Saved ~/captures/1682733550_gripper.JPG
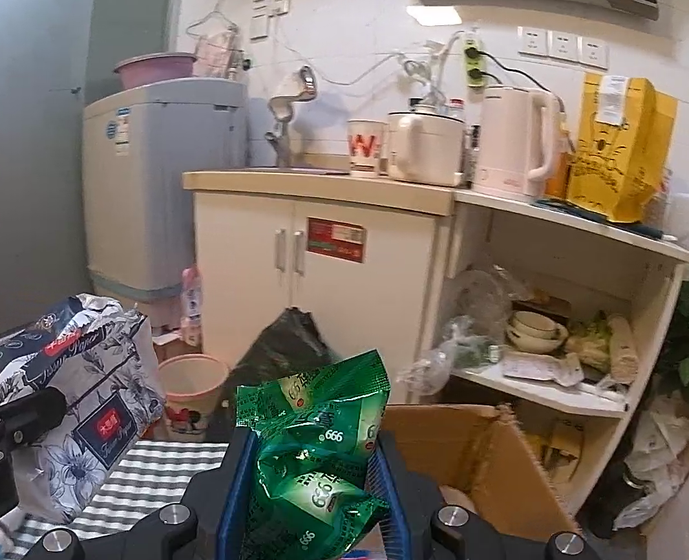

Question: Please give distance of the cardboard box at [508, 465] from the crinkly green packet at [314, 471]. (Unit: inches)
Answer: approximately 13.4 inches

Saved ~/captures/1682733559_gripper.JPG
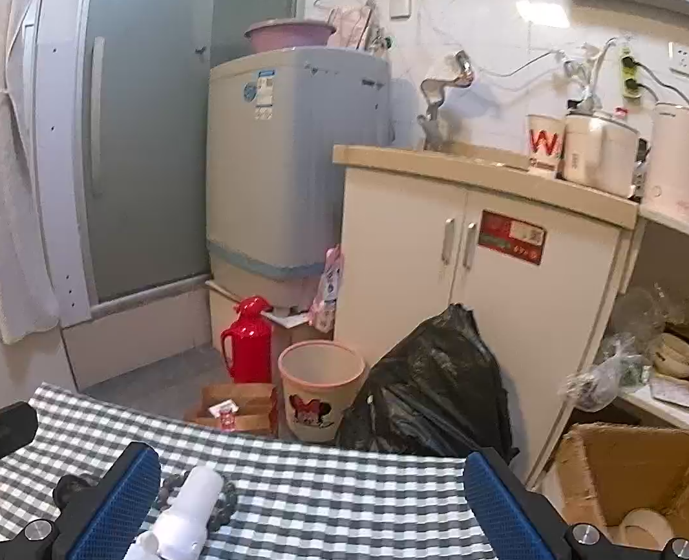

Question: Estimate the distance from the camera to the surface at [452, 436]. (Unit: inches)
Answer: approximately 29.8 inches

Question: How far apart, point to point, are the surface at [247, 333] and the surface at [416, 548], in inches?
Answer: approximately 34.2 inches

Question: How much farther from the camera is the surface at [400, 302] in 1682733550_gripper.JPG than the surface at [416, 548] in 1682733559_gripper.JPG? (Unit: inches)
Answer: 21.3 inches

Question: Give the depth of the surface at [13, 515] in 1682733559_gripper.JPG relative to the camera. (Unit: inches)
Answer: approximately 9.0 inches

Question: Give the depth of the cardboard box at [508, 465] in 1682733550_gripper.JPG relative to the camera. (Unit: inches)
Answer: approximately 13.9 inches

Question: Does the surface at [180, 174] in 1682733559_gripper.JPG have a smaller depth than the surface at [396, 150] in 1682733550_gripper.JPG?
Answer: no

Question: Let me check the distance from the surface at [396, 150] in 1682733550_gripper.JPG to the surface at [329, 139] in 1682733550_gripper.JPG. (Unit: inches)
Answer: approximately 22.2 inches

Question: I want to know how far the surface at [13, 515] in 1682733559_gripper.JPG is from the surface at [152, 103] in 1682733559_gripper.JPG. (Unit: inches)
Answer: approximately 49.3 inches

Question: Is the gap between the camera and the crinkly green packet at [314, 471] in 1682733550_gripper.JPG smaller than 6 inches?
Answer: yes

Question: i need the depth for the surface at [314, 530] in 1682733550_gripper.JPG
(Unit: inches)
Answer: approximately 3.3 inches

